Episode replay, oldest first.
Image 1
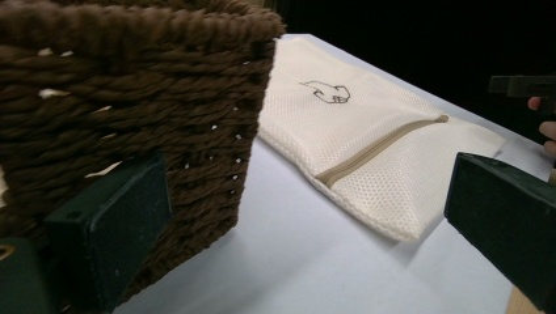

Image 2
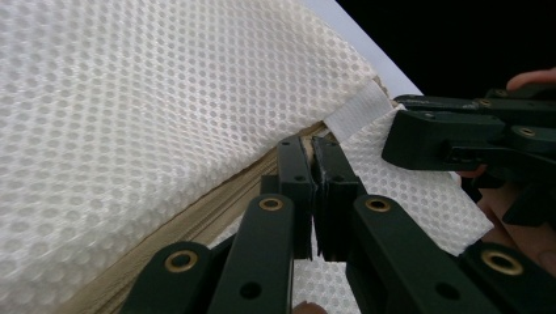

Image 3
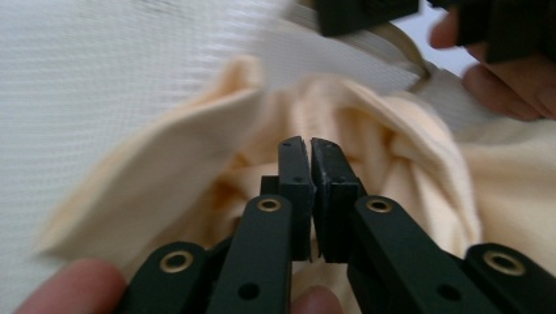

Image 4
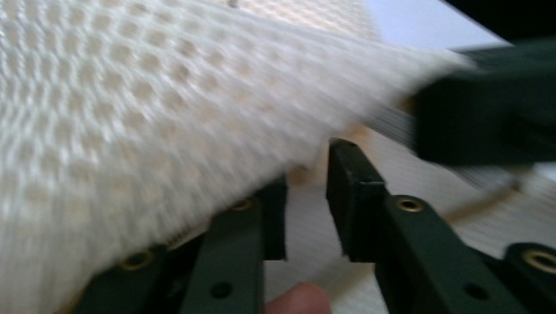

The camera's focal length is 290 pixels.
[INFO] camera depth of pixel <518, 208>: 16 cm
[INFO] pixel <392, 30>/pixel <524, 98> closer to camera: Pixel <524, 98>
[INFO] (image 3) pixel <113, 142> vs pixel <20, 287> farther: Pixel <113, 142>
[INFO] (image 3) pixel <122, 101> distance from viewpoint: 16 cm
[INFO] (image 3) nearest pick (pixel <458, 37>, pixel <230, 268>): Pixel <230, 268>
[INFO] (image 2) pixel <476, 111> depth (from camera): 12 cm
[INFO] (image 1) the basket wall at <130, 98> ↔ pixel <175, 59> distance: 2 cm
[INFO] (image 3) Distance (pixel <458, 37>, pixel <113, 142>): 19 cm
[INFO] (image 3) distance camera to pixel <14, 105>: 15 cm
